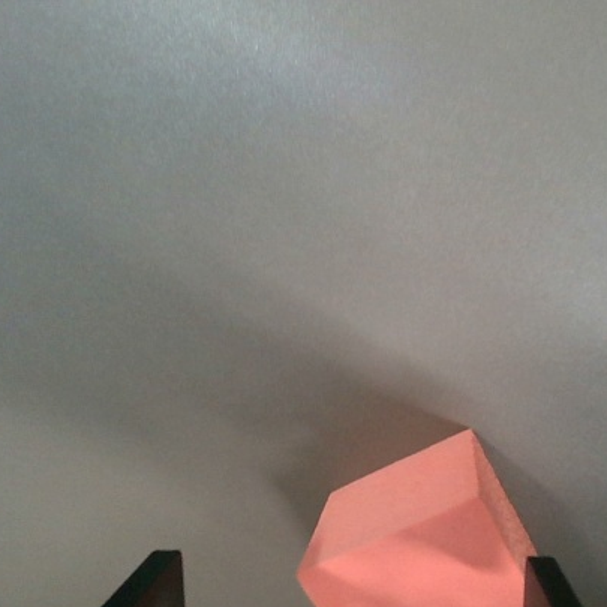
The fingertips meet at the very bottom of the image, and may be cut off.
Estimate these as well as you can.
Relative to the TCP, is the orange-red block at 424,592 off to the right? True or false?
true
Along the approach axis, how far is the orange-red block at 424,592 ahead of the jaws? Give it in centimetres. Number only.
0.6
